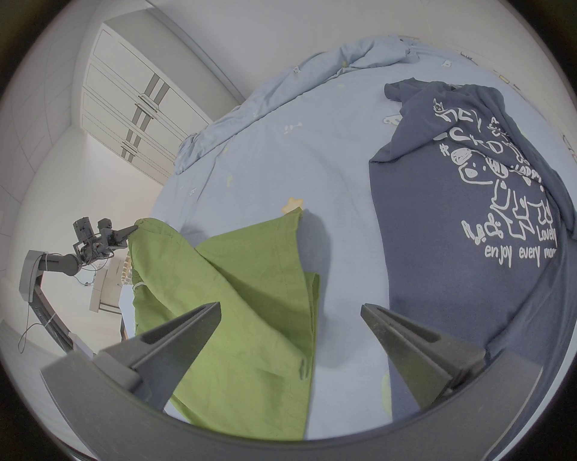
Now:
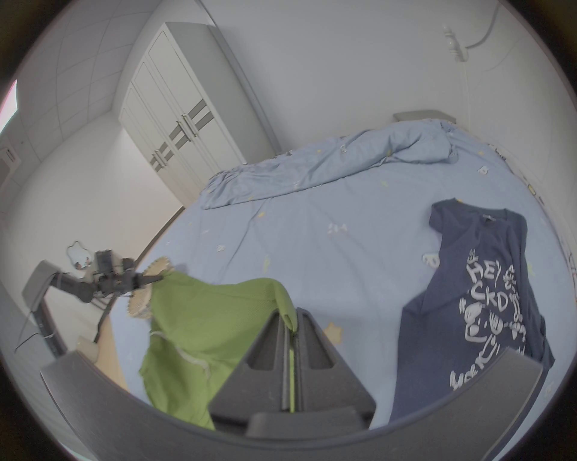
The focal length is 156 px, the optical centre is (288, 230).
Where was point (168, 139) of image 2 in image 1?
[131, 125]
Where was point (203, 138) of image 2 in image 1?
[164, 111]
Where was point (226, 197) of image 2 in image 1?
[195, 153]
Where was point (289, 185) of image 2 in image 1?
[249, 117]
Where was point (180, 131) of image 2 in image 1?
[141, 113]
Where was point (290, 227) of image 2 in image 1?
[251, 145]
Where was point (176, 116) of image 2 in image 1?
[133, 100]
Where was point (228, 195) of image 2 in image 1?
[196, 150]
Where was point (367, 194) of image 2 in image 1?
[323, 96]
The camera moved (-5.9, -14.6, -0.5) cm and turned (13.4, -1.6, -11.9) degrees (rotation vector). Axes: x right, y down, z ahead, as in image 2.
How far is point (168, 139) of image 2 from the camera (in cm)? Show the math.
Match in image 1: (131, 125)
Lens distortion: too large to triangulate
Depth by eye ≈ 123.1 cm
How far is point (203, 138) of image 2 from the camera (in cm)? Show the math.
Match in image 1: (164, 111)
Lens distortion: too large to triangulate
Depth by eye ≈ 114.3 cm
